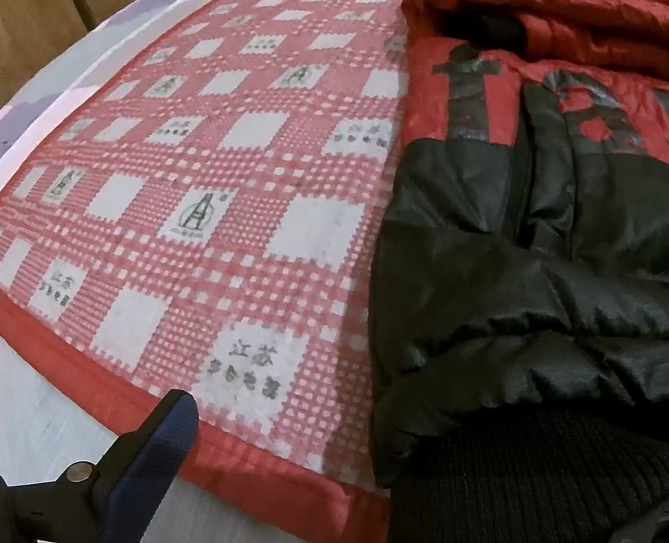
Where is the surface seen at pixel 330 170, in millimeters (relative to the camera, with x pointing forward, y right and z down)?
(170, -3, -55)

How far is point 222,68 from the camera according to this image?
245mm

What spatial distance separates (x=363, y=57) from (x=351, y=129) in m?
0.106

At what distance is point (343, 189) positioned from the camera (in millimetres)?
163

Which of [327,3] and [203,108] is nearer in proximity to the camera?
[203,108]

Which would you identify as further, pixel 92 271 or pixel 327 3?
pixel 327 3

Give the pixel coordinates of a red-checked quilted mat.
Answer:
(191, 178)

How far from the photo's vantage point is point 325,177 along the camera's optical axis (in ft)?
0.553

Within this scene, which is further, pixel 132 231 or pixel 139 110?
pixel 139 110

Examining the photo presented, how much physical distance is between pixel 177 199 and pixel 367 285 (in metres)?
0.124

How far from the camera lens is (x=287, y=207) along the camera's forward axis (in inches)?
6.37

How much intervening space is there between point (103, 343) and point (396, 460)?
0.147 metres

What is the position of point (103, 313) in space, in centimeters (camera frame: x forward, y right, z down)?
(14.2, -12.5, 2.2)

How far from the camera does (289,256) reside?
0.487ft

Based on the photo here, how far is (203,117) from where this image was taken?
21.0cm

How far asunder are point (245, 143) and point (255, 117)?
0.026 meters

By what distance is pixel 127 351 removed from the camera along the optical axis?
0.131m

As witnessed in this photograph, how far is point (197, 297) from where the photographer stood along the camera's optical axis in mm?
143
